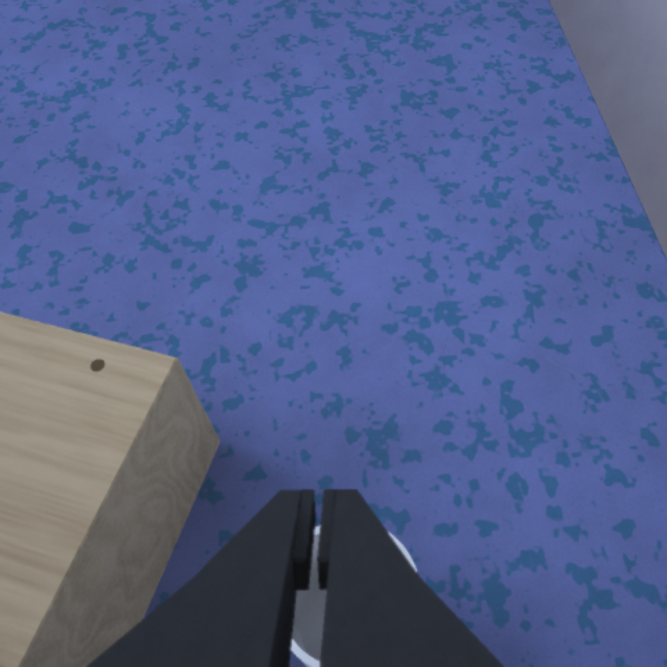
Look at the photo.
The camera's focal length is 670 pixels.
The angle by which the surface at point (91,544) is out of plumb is 1 degree.
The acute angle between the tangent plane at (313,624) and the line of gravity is 90 degrees.
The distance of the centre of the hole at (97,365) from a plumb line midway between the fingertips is 4 inches.
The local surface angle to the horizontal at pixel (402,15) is 0 degrees.
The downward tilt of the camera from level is 58 degrees.
